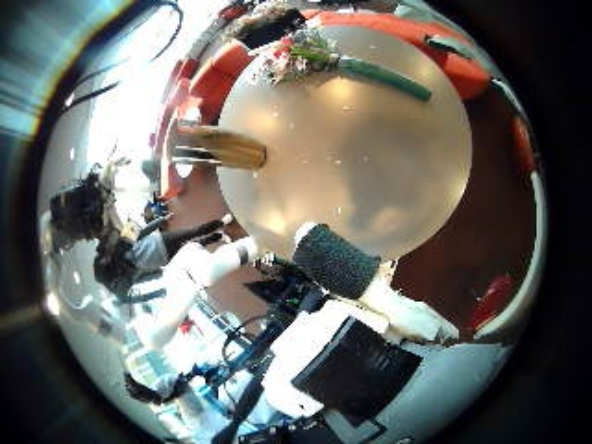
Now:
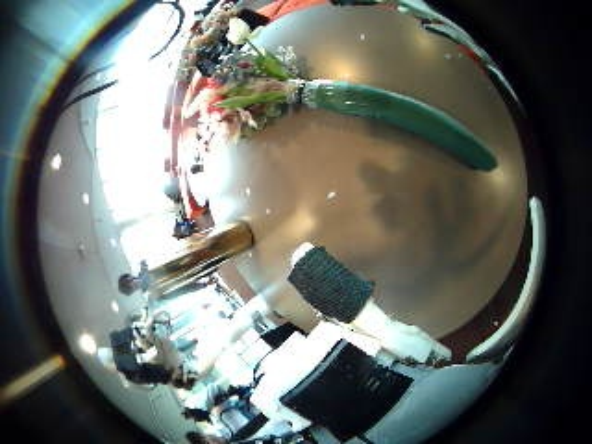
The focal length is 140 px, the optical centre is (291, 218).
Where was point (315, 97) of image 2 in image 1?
[346, 65]
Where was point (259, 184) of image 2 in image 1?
[289, 107]
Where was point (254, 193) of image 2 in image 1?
[281, 116]
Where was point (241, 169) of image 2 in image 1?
[273, 101]
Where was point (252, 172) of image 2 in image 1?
[284, 102]
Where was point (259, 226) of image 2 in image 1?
[278, 142]
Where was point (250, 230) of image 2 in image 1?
[266, 149]
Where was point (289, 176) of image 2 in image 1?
[317, 101]
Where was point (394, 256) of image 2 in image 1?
[387, 141]
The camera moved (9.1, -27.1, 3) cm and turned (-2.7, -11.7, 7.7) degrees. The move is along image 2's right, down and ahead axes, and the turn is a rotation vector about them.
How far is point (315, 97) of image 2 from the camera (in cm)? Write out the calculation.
Match in image 1: (346, 65)
Lens distortion: too large to triangulate
Depth by eye ≈ 13.4 cm
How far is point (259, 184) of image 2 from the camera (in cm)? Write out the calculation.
Match in image 1: (289, 107)
Lens distortion: too large to triangulate
Depth by eye ≈ 30.7 cm
